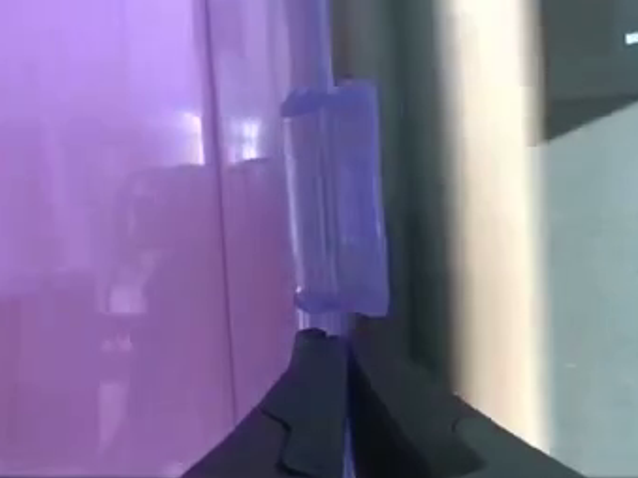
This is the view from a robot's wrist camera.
Q1. From pixel (230, 17), how far is pixel (8, 313), in cm? Answer in JSON.
A1. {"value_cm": 8.2}

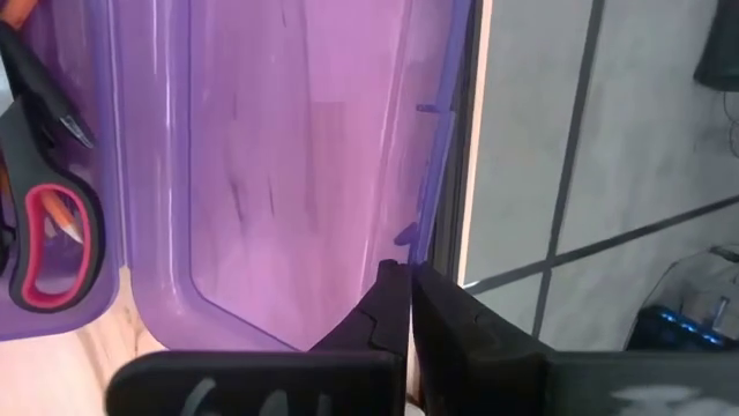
Q2. From pixel (288, 132), how far is pixel (620, 59), in cm? Answer in JSON.
A2. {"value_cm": 195.9}

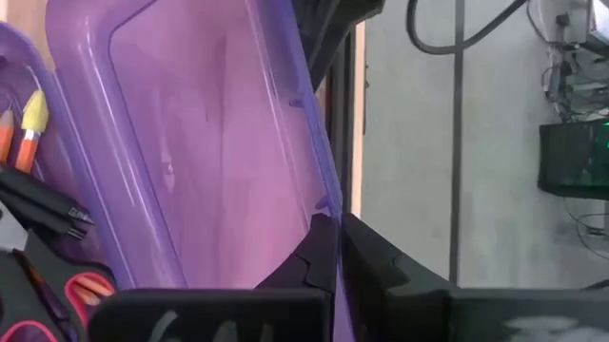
Q3. From pixel (422, 177), how far is pixel (156, 159), in cm? Answer in JSON.
A3. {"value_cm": 153.4}

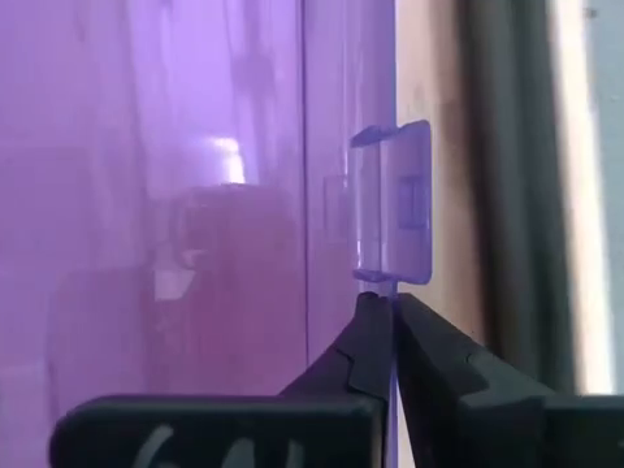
Q4. From pixel (352, 46), how far is pixel (373, 308), in cm? Answer in JSON.
A4. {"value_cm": 7.9}

